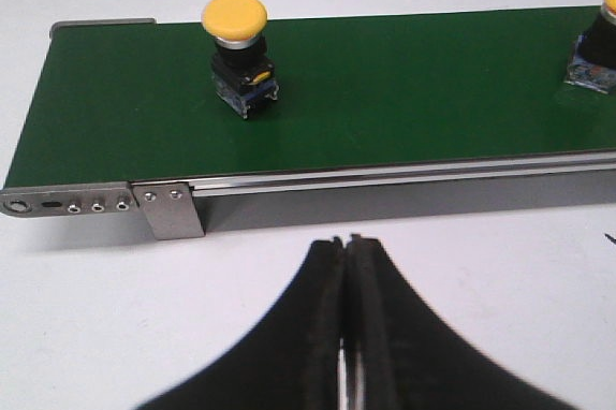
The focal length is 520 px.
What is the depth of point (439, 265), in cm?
37.5
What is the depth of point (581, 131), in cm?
36.3
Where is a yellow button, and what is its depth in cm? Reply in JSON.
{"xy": [234, 16], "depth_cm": 30.7}
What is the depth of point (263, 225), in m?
0.389
